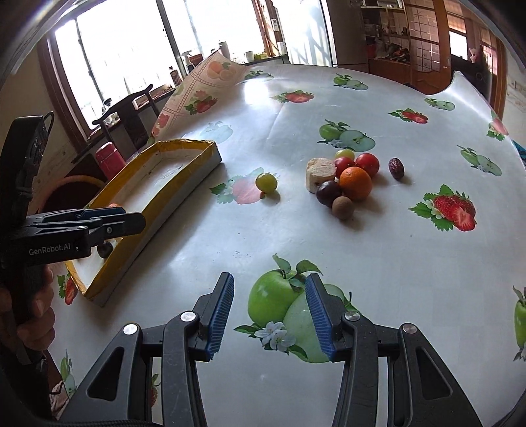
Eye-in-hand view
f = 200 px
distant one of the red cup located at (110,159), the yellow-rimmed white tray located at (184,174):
the red cup
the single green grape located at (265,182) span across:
2.8 cm
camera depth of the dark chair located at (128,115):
89.6 cm
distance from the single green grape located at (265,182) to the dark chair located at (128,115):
127.5 cm
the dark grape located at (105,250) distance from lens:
21.8 cm
